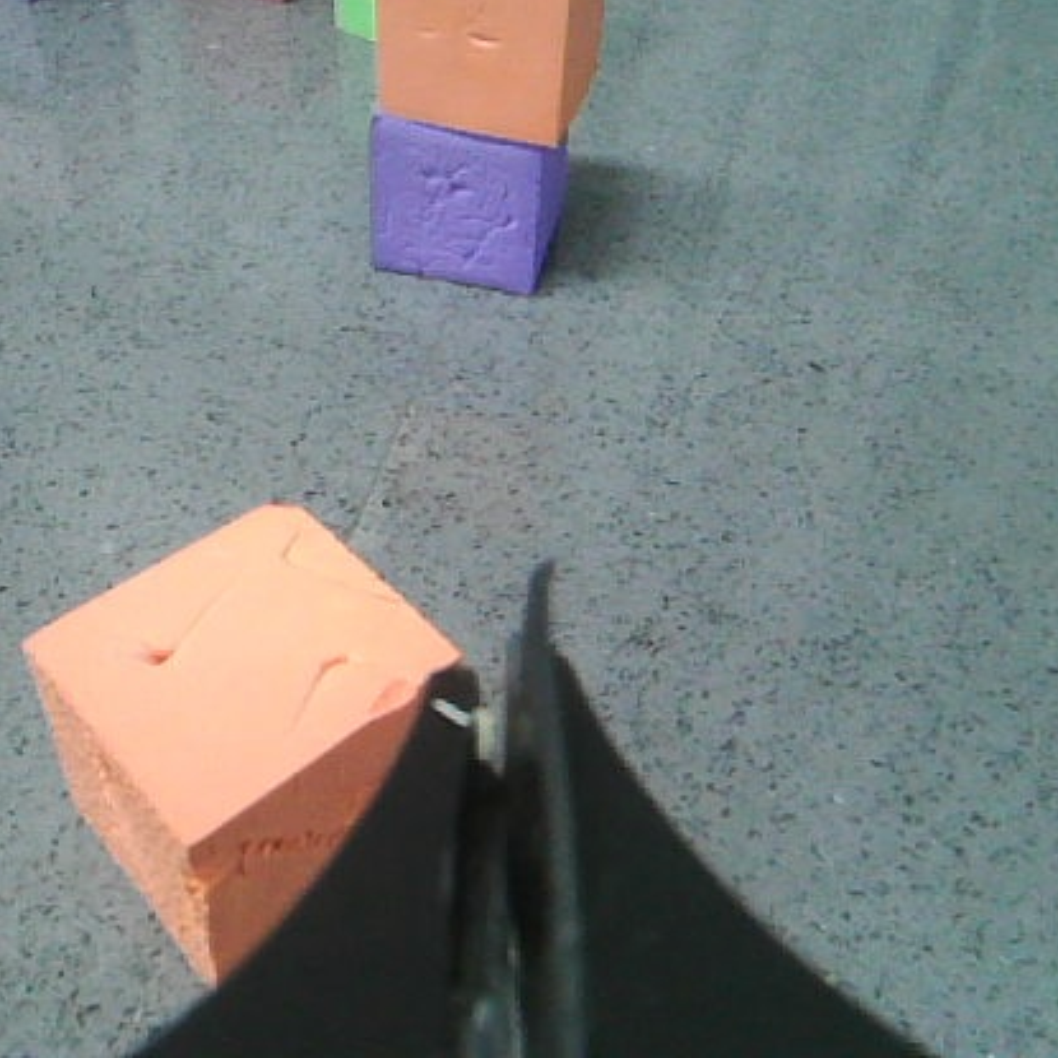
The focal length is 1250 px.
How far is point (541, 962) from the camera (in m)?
0.082
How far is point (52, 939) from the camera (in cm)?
26.2
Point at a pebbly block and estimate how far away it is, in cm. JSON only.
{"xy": [467, 205], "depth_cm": 42.0}
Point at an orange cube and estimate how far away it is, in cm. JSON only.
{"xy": [235, 694], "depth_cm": 23.7}
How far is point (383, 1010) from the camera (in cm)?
6.5
